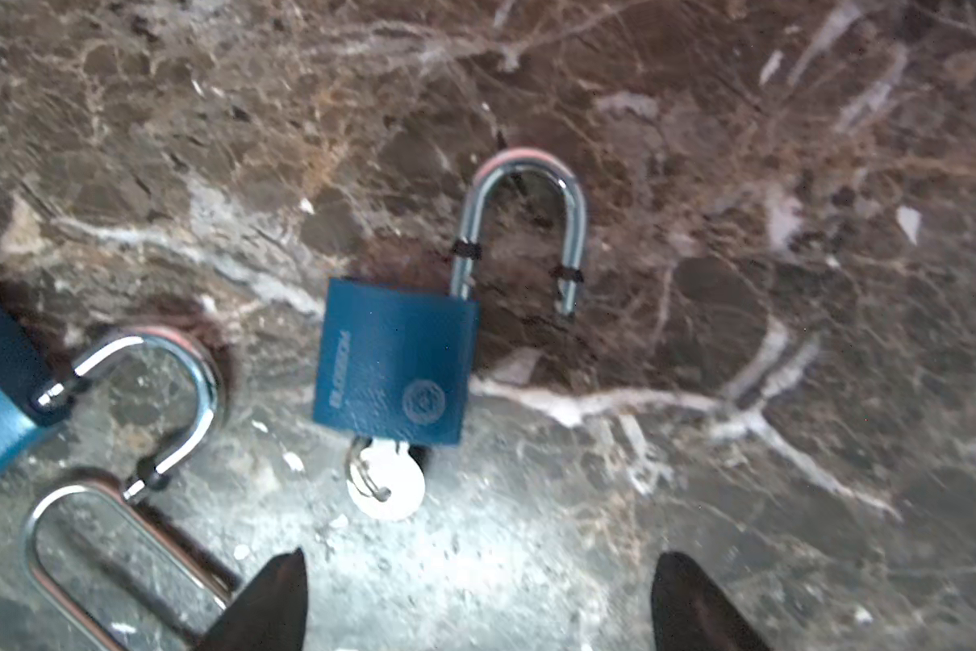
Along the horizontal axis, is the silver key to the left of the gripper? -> yes
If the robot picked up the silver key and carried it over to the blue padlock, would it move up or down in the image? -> up
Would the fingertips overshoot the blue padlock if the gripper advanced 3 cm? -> no
